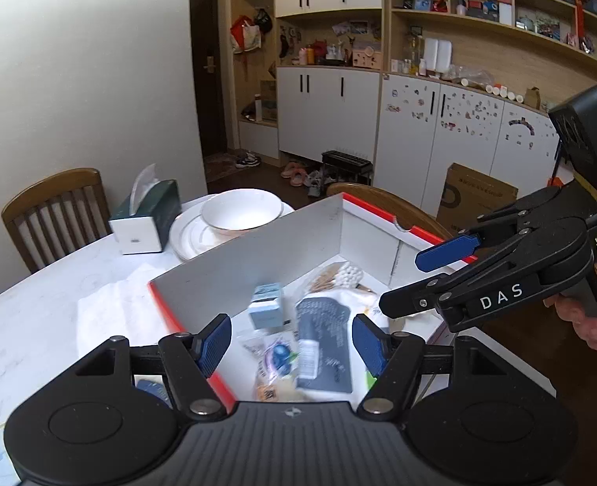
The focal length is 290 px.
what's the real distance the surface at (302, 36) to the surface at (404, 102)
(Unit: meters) 1.29
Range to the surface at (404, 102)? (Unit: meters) 1.64
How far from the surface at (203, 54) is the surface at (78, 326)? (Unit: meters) 2.95
